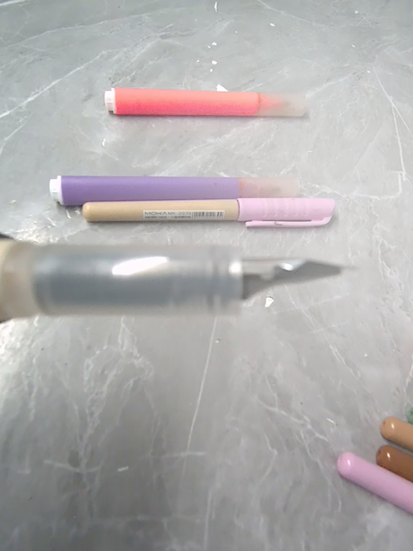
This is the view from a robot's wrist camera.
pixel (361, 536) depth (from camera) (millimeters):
147
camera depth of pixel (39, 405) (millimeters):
155
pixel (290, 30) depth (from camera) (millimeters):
341
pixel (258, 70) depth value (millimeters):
300
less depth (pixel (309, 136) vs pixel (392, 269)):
pixel (392, 269)
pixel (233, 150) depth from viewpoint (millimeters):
249
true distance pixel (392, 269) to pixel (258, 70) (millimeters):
194
